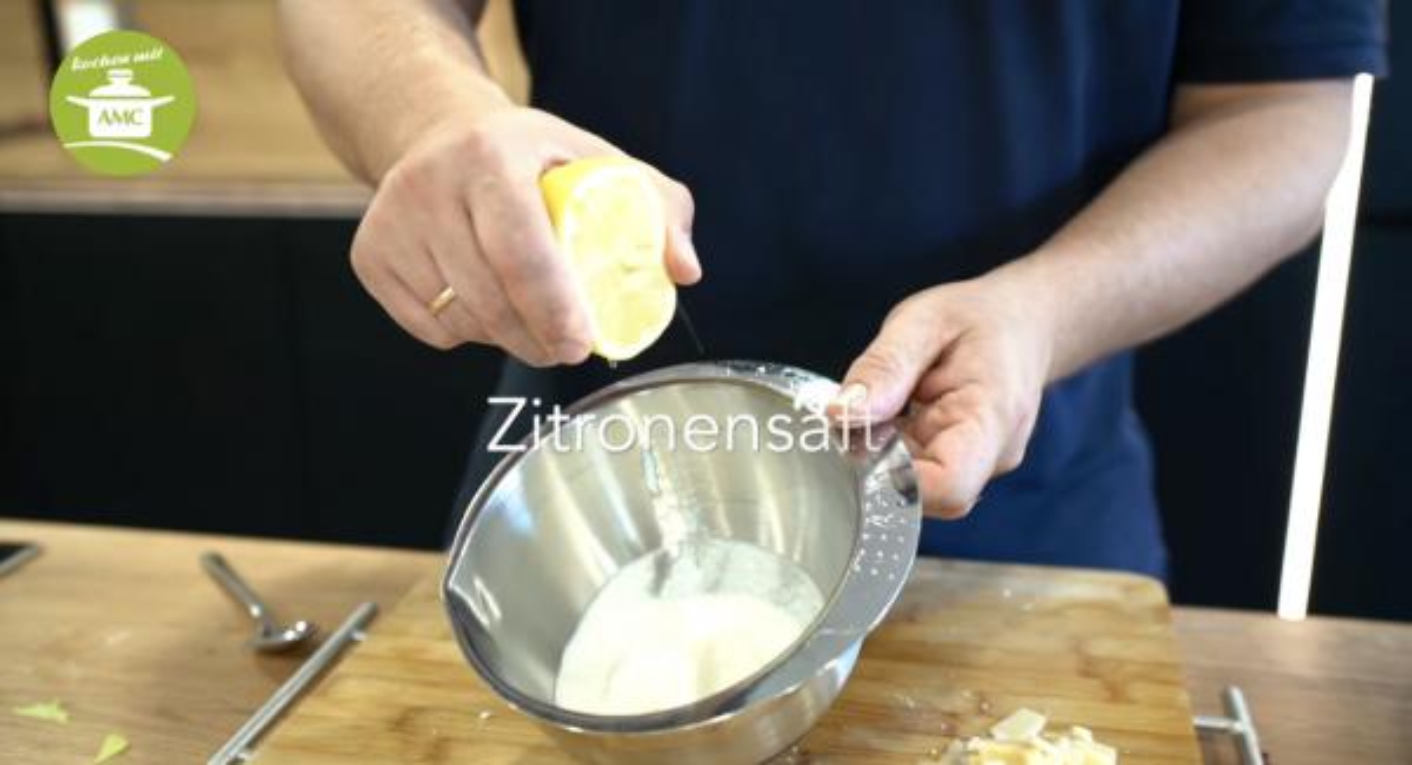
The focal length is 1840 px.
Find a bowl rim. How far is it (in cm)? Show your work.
Location: (831, 620)
Edges: (460, 639), (916, 507)
Size in the image = √((916 - 460)² + (639 - 507)²) = 475 px
Real size ≈ 17.3 cm
Distance from the camera = focal length · real size / size in the image = 1840 · 17.3 / 475 = 67.0 cm
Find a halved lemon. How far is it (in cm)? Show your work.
Location: (613, 250)
Edges: (589, 161), (641, 351)
Size in the image = √((641 - 589)² + (351 - 161)²) = 197 px
Real size ≈ 7.1 cm
Distance from the camera = focal length · real size / size in the image = 1840 · 7.1 / 197 = 66.3 cm
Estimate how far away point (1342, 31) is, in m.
0.848
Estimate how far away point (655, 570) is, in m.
0.810
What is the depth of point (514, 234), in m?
0.646
